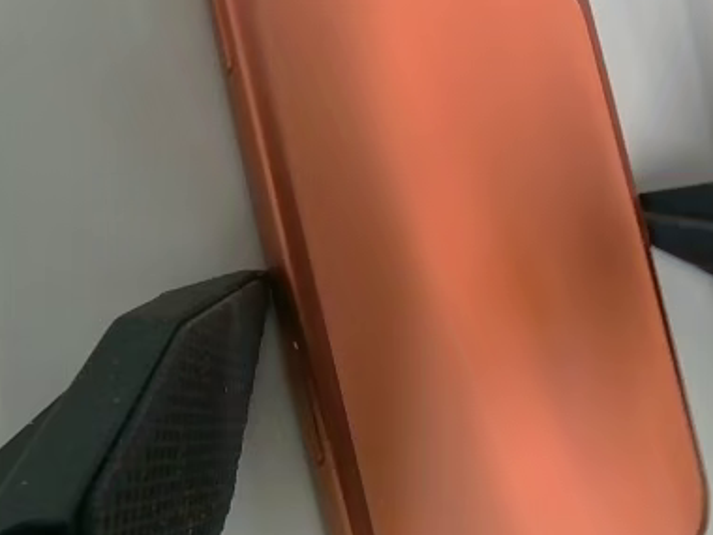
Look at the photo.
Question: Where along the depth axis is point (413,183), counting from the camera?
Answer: 4.0 inches

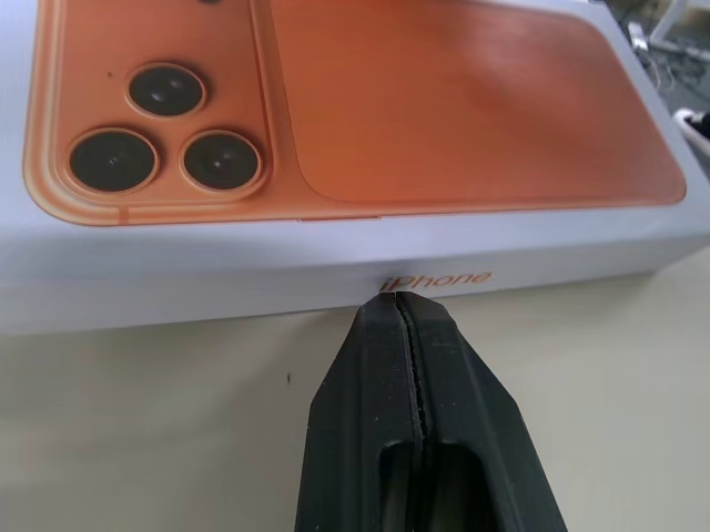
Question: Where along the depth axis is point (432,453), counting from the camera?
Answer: 2.2 inches

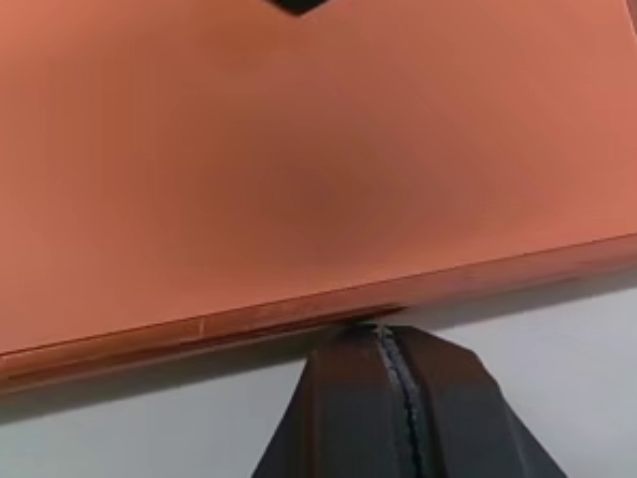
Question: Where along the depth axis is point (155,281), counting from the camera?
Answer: 3.4 inches

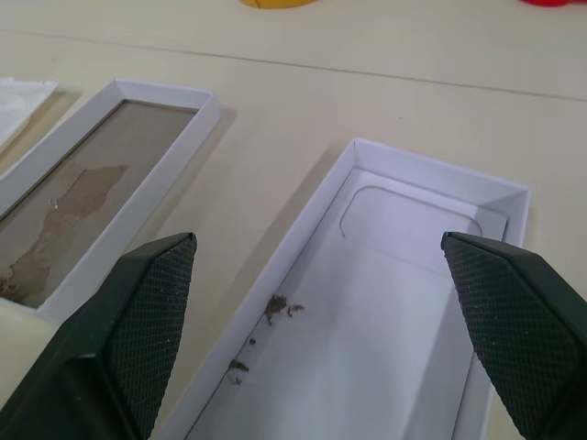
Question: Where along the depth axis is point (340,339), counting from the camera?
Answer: 6.4 inches

